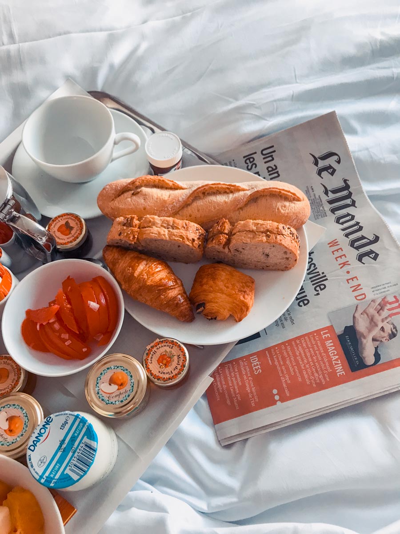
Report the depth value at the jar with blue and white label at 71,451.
0.567 metres
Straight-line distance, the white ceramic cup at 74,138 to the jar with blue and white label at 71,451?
0.390 metres
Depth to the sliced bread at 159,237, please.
0.650 metres
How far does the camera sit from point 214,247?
0.667 metres
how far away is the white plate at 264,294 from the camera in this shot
0.682 metres
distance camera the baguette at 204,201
0.681 metres
